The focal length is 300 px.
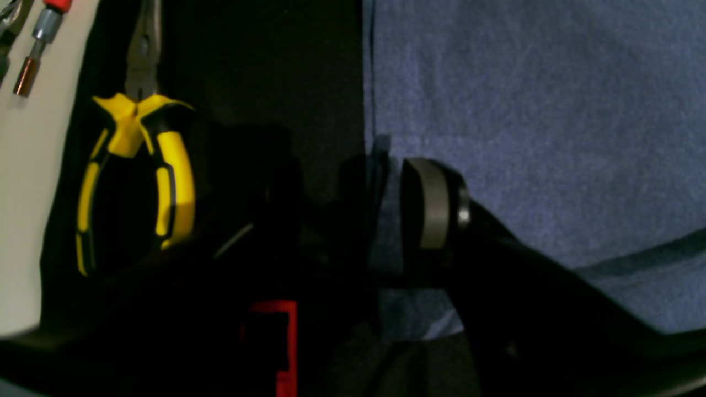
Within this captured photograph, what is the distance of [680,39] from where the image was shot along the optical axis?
0.143m

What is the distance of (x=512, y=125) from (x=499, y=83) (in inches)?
0.89

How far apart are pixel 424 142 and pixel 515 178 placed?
0.047 metres

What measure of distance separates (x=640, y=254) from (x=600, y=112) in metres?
0.070

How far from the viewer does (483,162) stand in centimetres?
14.7

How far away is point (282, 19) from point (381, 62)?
0.061 meters

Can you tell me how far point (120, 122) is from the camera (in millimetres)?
142

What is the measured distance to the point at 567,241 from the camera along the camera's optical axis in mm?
142

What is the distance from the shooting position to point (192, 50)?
162mm

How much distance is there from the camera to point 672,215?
0.138m

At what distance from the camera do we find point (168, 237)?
0.145 m

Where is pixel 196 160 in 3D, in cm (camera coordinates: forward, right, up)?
(15.9, -8.6, 2.2)

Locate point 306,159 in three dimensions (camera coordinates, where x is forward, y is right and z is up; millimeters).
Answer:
(155, -27, 22)

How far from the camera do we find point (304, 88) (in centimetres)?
15.8

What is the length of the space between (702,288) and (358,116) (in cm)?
17.9

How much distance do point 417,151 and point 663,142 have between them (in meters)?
0.116

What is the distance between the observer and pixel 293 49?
0.526 feet

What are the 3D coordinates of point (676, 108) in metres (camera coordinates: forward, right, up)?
(0.141, 0.153, 0.045)
